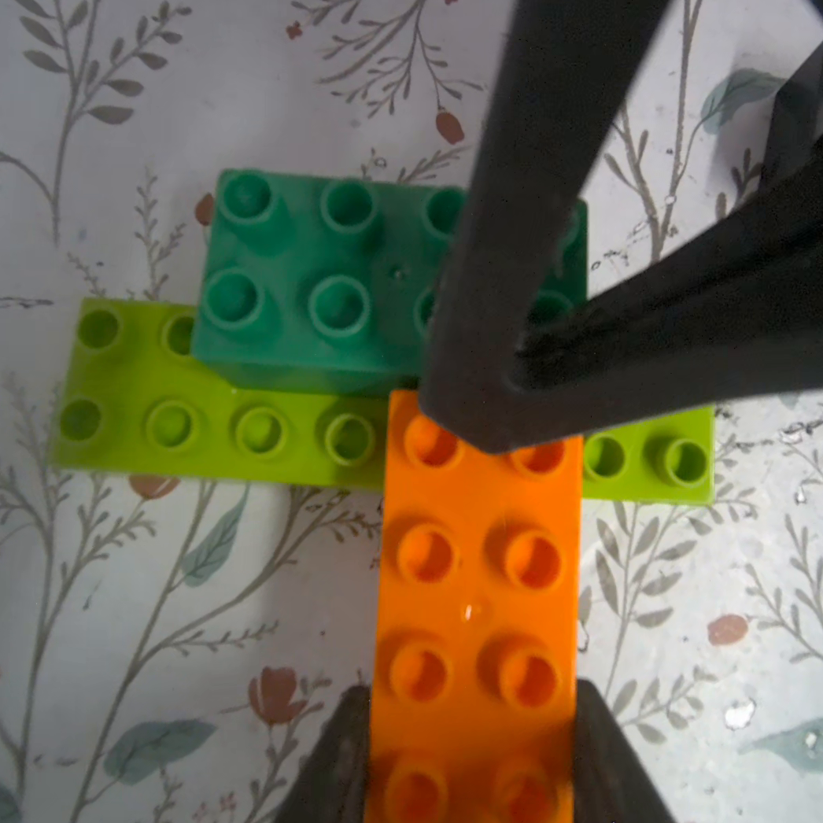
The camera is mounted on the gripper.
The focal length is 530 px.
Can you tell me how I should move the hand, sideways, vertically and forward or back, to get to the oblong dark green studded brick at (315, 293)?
0.027 metres to the left / 0.065 metres up / 0.023 metres forward
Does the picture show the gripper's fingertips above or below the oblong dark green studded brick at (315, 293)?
below
